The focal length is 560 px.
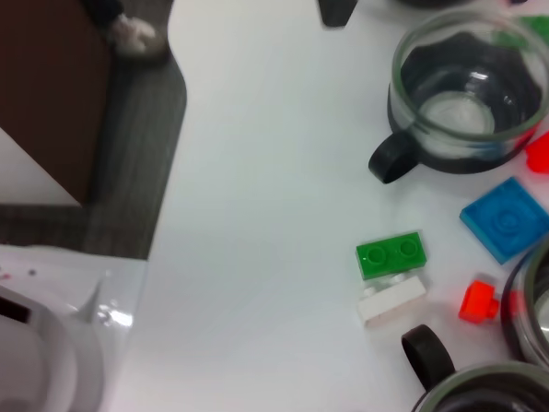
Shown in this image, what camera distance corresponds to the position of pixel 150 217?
113.0cm

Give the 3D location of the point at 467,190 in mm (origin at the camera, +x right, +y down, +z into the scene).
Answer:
(101, -8, 290)

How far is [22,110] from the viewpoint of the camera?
923 millimetres

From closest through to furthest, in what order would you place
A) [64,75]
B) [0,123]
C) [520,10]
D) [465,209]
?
[465,209] < [520,10] < [0,123] < [64,75]

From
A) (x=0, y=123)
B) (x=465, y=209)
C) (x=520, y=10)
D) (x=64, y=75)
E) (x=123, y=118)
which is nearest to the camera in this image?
(x=465, y=209)

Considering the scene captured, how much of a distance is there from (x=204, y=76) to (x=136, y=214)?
839mm

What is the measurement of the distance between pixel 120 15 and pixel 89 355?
729mm

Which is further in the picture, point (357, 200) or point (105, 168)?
point (105, 168)

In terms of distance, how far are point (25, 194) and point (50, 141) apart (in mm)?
149

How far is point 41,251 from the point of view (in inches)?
33.49

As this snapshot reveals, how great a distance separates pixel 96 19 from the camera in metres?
1.149

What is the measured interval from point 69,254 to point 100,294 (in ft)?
0.273

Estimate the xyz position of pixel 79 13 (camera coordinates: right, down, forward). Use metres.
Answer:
(-0.374, -0.371, 1.097)

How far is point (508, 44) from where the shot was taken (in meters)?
0.284

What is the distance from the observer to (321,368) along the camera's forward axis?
0.264m

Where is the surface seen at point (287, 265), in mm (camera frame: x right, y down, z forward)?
(7, 31, 285)

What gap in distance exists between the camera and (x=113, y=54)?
1250mm

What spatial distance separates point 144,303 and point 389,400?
12.8cm

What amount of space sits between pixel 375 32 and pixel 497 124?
9.3cm

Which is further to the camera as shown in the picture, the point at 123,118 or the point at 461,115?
the point at 123,118

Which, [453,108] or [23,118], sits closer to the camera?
[453,108]

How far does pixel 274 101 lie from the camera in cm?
32.5

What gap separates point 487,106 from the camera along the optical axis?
0.307 m
